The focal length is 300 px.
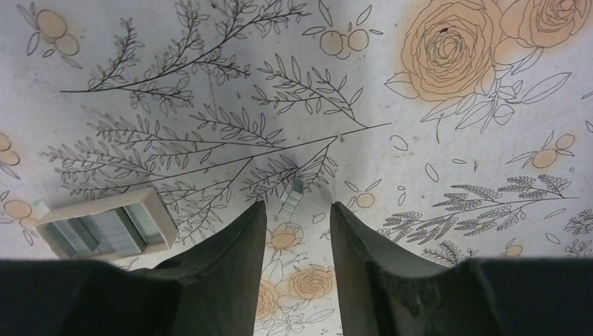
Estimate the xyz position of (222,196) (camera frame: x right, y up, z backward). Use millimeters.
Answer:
(-38, -12, -150)

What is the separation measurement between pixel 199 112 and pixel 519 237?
0.184m

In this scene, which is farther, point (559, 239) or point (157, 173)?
point (559, 239)

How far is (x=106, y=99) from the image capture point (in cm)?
12.5

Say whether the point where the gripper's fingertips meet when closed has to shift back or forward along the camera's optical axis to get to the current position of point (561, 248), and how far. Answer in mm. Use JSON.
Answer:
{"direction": "forward", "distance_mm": 27}

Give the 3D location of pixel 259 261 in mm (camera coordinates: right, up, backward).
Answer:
(-16, -37, -125)

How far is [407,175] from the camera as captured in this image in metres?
0.149

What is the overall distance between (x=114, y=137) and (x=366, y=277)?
12.4cm

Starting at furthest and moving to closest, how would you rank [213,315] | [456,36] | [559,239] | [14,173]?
[559,239] > [14,173] > [456,36] > [213,315]

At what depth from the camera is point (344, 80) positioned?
126 millimetres

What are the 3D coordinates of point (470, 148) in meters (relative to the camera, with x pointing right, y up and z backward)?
(0.081, 0.011, -0.143)

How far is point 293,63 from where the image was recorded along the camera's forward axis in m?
0.122

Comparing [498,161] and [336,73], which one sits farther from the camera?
[498,161]

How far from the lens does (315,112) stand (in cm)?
13.2

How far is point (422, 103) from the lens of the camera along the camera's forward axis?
0.132m

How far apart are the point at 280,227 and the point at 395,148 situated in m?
0.071

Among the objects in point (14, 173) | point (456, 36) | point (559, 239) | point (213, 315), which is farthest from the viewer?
point (559, 239)

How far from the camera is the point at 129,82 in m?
0.123

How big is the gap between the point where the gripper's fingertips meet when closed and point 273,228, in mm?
21

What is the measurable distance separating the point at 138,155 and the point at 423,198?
0.461 feet

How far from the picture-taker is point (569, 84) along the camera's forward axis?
130 millimetres

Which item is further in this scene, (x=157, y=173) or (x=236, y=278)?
(x=157, y=173)

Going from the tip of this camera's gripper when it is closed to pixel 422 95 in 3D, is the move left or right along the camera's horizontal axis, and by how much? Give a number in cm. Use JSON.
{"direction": "right", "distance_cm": 5.4}

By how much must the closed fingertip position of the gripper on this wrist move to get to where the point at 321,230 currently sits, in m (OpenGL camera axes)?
(0.013, -0.013, -0.013)

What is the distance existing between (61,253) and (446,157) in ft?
0.644

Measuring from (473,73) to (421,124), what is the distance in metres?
0.029

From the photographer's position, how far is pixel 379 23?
0.381 ft
